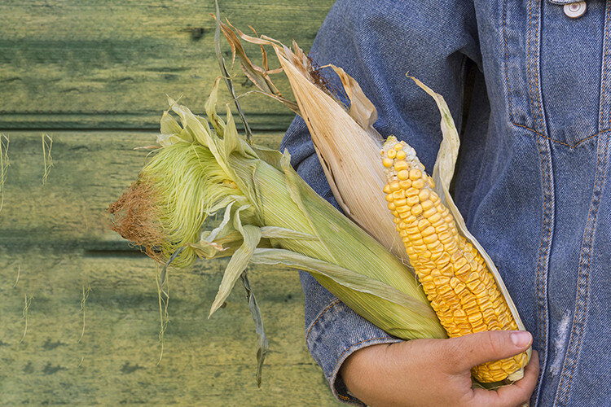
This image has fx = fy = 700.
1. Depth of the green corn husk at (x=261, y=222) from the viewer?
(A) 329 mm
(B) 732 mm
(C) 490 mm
C
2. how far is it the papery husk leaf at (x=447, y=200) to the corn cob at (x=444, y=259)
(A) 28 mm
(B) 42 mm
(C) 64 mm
B
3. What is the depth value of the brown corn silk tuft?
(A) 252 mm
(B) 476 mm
B
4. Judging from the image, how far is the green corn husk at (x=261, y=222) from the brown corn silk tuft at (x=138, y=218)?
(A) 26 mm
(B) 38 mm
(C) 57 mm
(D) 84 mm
D
